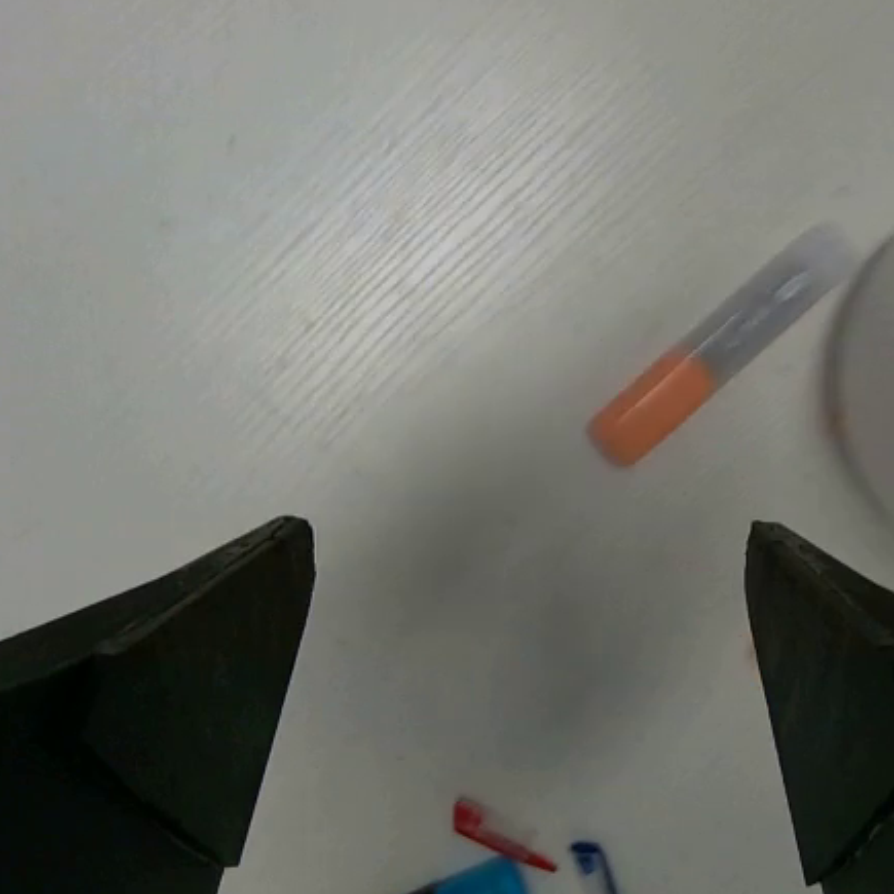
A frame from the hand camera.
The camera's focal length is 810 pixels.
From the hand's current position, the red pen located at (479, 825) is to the left.
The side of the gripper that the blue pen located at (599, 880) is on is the right.
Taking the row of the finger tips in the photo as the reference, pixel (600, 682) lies below it.
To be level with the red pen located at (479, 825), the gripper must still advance 0.5 centimetres.
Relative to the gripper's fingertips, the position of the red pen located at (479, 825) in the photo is lower.
